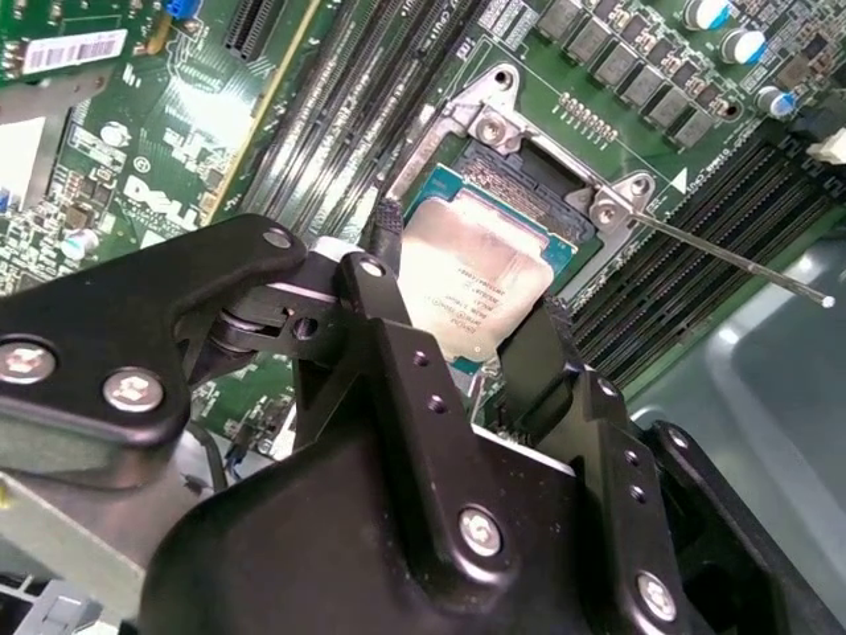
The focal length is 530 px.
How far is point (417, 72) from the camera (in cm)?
15.3
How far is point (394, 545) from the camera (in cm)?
6.2
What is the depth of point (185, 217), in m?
0.18
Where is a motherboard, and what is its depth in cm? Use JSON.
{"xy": [295, 111], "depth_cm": 15.8}
